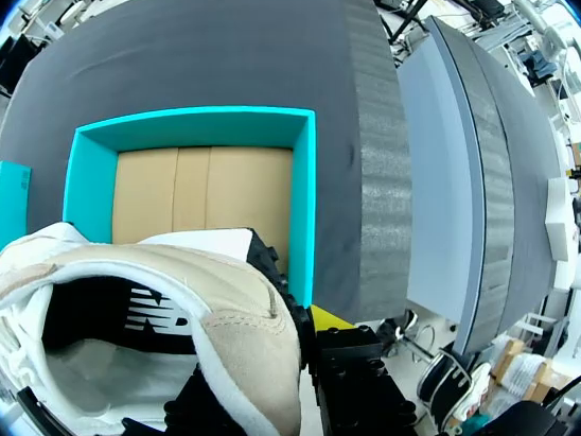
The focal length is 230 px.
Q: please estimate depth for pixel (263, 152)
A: 37.8 cm
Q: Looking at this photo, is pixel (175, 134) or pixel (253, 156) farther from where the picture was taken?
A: pixel (253, 156)
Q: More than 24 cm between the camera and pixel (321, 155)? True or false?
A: true
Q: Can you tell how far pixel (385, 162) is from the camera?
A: 41.7 cm
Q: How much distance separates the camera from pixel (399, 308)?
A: 41.6 cm
